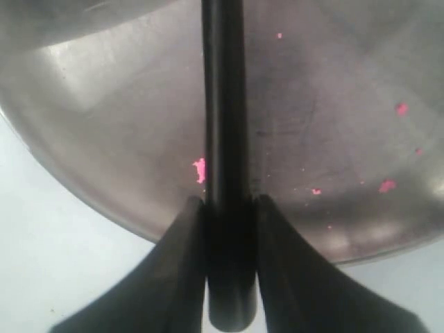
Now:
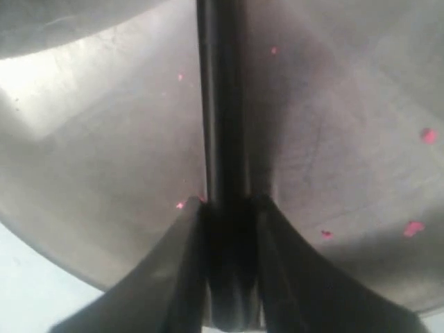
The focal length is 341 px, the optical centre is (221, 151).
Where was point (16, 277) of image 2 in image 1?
[62, 225]
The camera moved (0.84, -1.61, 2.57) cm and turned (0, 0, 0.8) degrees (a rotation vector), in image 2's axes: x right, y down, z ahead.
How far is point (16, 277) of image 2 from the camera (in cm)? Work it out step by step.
Same point in image 1: (62, 225)
Lens distortion: small
Without the rotation = (62, 225) rotated by (0, 0, -0.8) degrees = (63, 227)
Parallax in y = 227 − 277 = -50 px
Pixels from centre = 227 − 151 = 76 px
Depth = (focal length × move down − pixels from centre × move ahead) ÷ parallax = (341 × (-1.61) − 76 × 2.57) ÷ (-50) = (-549.01 − 195.32) ÷ (-50) = -744.33 ÷ (-50) = 14.9 cm
